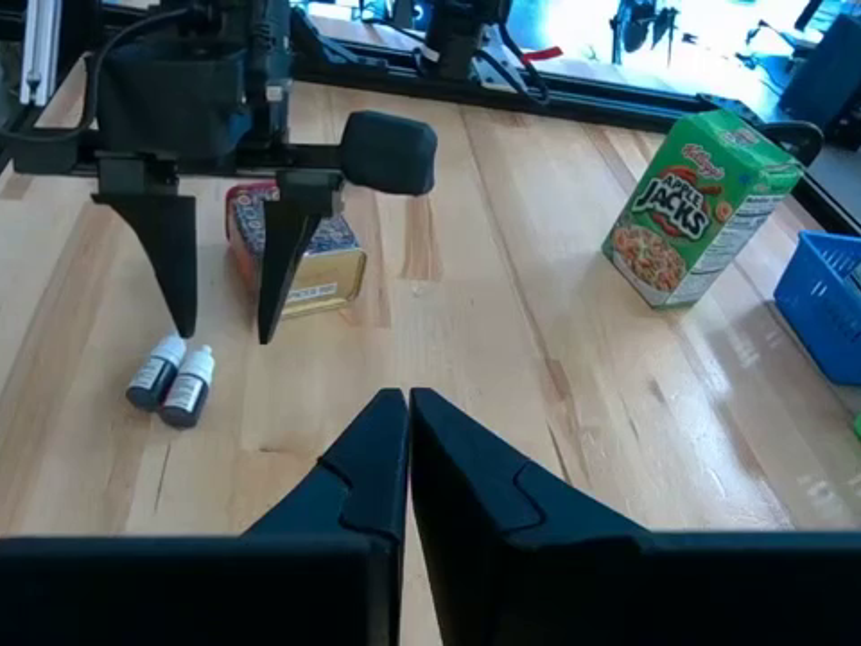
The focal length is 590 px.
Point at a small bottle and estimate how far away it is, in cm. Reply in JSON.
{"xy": [180, 411], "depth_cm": 28.6}
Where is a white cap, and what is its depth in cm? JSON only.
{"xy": [200, 361], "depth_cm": 30.6}
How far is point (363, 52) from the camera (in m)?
0.617
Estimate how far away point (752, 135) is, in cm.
37.5
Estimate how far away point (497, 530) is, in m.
0.059
